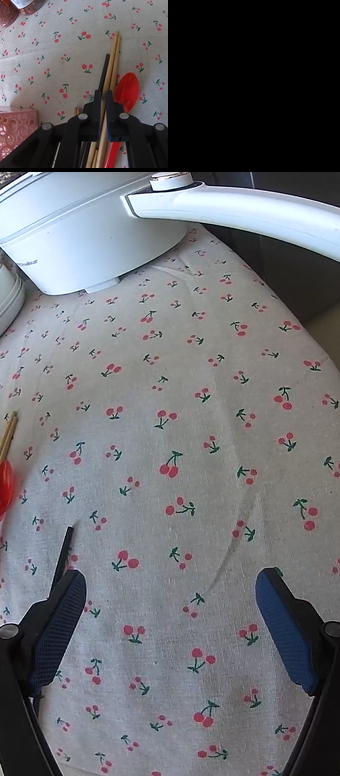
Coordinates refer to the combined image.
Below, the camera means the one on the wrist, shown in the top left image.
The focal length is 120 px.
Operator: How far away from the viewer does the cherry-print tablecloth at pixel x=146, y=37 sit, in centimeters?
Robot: It's roughly 13.0 centimeters from the lens.
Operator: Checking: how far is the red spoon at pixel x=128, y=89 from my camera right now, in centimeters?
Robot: That's 12.6 centimeters.
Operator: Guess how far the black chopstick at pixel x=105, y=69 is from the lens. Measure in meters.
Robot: Depth: 0.137 meters.
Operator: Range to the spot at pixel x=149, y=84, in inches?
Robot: Maybe 5.0 inches.
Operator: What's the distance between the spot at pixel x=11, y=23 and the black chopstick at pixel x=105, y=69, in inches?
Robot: About 8.1 inches, straight-line.
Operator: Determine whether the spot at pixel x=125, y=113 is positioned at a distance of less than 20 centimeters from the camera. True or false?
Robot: True.
